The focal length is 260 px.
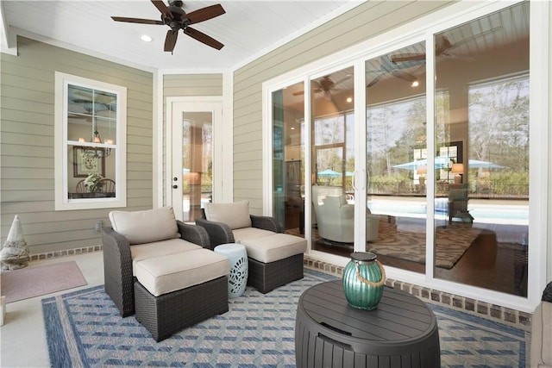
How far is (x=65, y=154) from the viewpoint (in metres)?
3.88

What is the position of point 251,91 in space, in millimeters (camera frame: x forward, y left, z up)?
(4406, 418, 1568)

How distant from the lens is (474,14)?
7.31 ft

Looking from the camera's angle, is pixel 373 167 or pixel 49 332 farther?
pixel 373 167

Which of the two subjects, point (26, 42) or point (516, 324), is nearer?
point (516, 324)

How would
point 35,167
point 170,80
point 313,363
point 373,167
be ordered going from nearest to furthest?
point 313,363, point 373,167, point 35,167, point 170,80

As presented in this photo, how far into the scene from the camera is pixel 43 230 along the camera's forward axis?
371cm

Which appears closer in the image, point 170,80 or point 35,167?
point 35,167

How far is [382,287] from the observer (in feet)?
4.62

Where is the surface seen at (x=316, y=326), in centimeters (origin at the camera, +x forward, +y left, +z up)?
(125, -20, -69)

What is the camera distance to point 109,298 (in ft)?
8.09

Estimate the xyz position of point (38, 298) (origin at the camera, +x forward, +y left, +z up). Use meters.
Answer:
(2.46, 2.25, -1.09)

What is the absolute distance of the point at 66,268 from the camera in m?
3.31

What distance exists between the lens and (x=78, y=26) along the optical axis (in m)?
3.49

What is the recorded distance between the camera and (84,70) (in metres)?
4.06

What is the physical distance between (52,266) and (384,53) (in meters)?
4.82

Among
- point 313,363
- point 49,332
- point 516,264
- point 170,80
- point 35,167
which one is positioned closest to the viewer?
point 313,363

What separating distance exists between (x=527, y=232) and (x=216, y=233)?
284cm

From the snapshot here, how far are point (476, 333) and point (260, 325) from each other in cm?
161

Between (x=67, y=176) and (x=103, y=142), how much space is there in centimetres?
73

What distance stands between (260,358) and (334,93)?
311 centimetres

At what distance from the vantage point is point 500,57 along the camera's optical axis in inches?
104

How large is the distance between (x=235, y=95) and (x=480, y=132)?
3.65 meters
